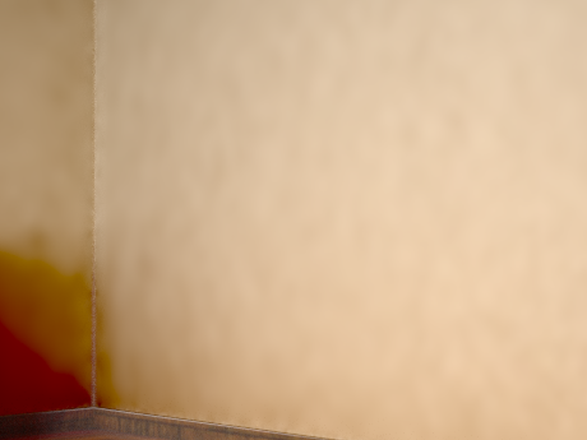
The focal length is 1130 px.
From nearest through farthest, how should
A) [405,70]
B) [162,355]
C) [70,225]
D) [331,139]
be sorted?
[405,70], [331,139], [162,355], [70,225]

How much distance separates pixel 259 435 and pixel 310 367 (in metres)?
0.41

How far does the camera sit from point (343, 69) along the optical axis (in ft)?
14.0

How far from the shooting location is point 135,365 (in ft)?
17.2

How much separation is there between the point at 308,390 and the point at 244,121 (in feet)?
3.78

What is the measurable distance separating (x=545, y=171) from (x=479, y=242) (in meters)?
0.35

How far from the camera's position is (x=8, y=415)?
17.0ft

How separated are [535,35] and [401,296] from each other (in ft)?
3.40

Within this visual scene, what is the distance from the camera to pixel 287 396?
14.6 ft

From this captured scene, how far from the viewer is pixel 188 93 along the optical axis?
499 cm

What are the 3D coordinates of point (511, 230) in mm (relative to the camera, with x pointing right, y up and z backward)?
(712, -33, -3665)

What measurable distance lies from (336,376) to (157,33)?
6.20 ft

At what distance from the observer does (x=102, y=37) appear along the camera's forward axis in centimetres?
552

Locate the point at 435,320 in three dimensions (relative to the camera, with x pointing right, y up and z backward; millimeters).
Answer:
(493, -349, -3892)

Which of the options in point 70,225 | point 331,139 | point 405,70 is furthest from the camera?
point 70,225

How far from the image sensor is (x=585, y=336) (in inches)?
136

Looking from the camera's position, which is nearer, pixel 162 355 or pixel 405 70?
pixel 405 70

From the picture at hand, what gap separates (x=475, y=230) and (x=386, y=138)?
0.54 m

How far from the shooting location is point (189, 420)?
4.91 m

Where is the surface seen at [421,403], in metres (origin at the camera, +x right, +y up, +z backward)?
(0.45, -0.64, -3.93)

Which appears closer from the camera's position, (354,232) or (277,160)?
(354,232)

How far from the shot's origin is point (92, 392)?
547cm

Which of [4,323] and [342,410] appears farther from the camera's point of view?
[4,323]
